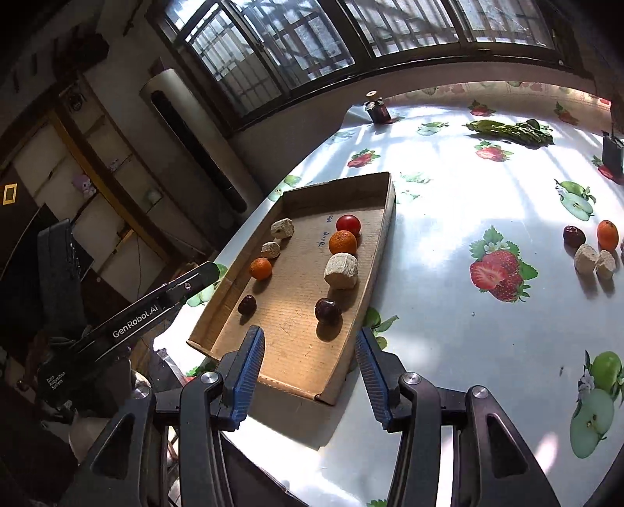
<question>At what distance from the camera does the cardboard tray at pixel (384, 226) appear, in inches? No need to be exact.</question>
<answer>The camera is 10 in from the cardboard tray at pixel (384, 226).</answer>
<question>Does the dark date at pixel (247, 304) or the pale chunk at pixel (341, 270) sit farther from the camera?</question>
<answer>The dark date is further.</answer>
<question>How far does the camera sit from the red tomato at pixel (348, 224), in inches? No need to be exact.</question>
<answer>11 in from the camera.</answer>
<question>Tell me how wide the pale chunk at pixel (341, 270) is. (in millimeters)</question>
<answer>That'd be about 35 mm.</answer>
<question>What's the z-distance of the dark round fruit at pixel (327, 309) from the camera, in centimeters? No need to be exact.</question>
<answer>Around 22 cm.</answer>
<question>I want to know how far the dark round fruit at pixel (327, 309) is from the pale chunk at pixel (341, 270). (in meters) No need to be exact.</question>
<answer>0.04 m</answer>
